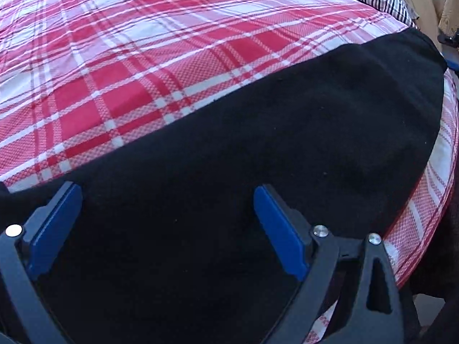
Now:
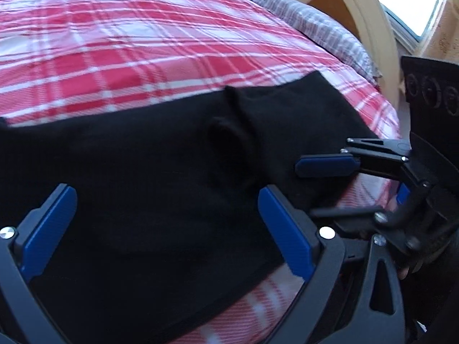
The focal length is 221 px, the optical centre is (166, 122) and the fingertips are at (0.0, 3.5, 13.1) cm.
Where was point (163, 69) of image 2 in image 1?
[176, 74]
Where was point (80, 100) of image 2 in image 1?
[81, 139]
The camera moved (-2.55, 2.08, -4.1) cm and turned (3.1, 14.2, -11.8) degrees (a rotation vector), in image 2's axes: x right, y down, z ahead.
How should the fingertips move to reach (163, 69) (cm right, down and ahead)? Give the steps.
In image 1: (176, 74)
Lens distortion: small
With the camera's turn undone = (176, 74) rotated by (-3.1, -14.2, 11.8) degrees = (130, 83)
Shift in x = 130 - 163 = -33 px
Pixels from centre = 130 - 166 = -36 px
Depth = (focal length × move right - pixels from centre × move ahead) / shift = (221 × (-2.55) - (-36) × (-4.1)) / (-33) = (-563.55 - 147.6) / (-33) = -711.15 / (-33) = 21.6 cm
Right of the camera = (x - centre x) × depth / focal length = (163 - 166) × 21.6 / 221 = -0.3 cm
Down from the camera = (y - centre y) × depth / focal length = (69 - 122) × 21.6 / 221 = -5.2 cm
From the fingertips = (right, down, depth) - fingertips = (-0.3, -5.2, 21.6) - (0.0, 3.5, 13.1) = (-0.3, -8.7, 8.5) cm
If I closed now, would that point be between the fingertips? no
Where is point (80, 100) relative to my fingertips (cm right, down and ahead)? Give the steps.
In image 1: (81, 139)
Lens distortion: small
With the camera's turn undone = (81, 139) rotated by (-3.1, -14.2, 11.8) degrees = (6, 128)
Shift in x = 6 - 80 = -74 px
Pixels from centre = 6 - 166 = -160 px
Depth = (focal length × move right - pixels from centre × move ahead) / shift = (221 × (-2.55) - (-160) × (-4.1)) / (-74) = (-563.55 - 656) / (-74) = -1219.55 / (-74) = 16.5 cm
Right of the camera ≈ -6.8 cm
Down from the camera ≈ -1.8 cm
From the fingertips = (right, down, depth) - fingertips = (-6.8, -1.8, 16.5) - (0.0, 3.5, 13.1) = (-6.8, -5.3, 3.4) cm
If I closed now, would that point be between the fingertips? no
